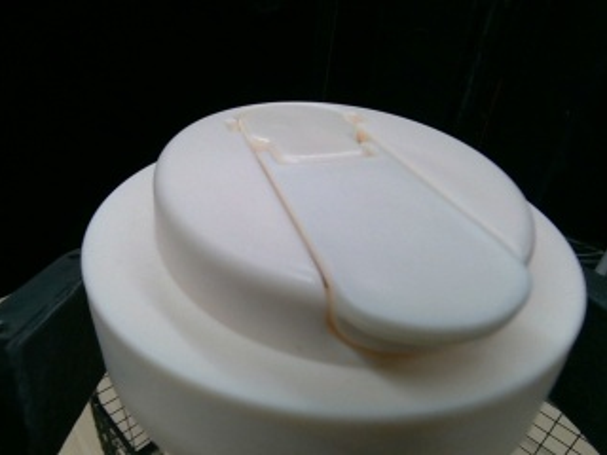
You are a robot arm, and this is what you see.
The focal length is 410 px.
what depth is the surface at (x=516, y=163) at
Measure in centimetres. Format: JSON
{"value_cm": 153.6}
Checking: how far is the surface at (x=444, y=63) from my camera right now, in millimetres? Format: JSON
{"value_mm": 1361}
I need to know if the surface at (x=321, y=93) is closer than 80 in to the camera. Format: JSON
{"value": true}
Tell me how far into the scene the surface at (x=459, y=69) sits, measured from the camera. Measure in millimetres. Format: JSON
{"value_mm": 1360}
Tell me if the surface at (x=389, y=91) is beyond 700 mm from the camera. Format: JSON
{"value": true}
